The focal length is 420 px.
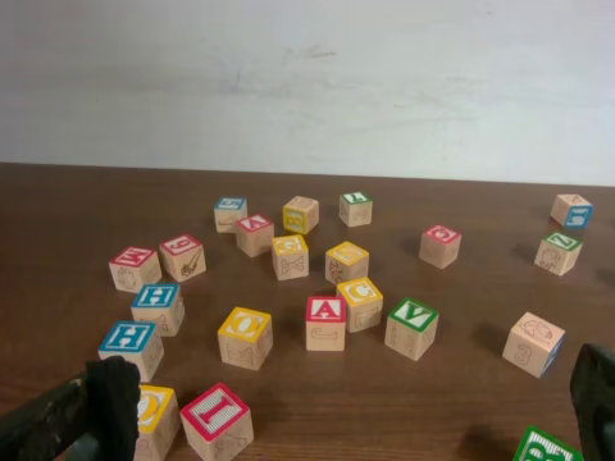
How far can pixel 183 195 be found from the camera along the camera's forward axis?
0.572m

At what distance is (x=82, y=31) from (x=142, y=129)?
0.455 feet

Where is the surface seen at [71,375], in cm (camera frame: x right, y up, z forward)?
(-16.9, -10.5, 31.2)

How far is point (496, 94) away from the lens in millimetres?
543

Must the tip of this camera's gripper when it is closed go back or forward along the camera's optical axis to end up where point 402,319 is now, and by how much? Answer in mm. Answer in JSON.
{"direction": "forward", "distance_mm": 216}

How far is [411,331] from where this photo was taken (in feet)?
0.995

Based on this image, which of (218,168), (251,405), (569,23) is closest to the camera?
(251,405)

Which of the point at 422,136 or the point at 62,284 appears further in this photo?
the point at 422,136

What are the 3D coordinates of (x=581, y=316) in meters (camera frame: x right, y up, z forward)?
(0.245, -0.078, 0.350)

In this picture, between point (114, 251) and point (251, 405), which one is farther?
point (114, 251)

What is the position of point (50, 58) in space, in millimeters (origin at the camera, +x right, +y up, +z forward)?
(-343, 231, 584)

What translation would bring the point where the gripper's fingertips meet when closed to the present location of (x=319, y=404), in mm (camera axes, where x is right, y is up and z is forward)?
(1, -85, 191)

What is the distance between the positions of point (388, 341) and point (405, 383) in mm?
37

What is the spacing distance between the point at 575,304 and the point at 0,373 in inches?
18.65

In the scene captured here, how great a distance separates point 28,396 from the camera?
0.298 m

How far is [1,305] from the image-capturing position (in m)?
0.382

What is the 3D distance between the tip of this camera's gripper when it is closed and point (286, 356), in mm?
238

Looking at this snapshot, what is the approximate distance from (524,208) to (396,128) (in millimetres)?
206

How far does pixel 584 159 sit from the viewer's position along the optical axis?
575 mm

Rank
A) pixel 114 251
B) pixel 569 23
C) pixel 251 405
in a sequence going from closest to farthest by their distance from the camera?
pixel 251 405 → pixel 114 251 → pixel 569 23

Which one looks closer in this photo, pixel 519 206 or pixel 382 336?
pixel 382 336

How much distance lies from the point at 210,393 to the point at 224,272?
17.1 centimetres

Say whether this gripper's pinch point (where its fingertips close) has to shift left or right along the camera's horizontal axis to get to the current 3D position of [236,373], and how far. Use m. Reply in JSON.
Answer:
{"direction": "left", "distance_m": 0.059}

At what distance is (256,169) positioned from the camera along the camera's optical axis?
638 mm

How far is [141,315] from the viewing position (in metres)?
0.331

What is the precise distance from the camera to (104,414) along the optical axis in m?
0.085

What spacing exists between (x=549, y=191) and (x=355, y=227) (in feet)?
1.028
